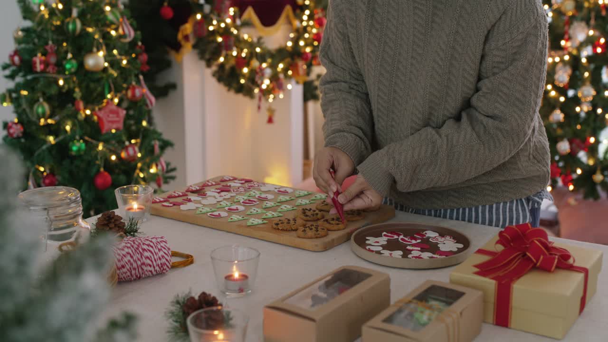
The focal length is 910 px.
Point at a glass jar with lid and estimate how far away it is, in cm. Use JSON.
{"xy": [56, 215], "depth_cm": 148.2}
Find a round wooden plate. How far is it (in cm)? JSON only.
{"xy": [411, 255], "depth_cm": 156.6}
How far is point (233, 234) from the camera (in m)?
1.73
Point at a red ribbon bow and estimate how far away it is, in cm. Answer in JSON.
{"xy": [520, 262], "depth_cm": 137.4}
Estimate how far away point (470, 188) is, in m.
1.90
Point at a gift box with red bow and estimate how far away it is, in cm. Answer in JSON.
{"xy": [531, 280], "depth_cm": 133.1}
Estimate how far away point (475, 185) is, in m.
1.89
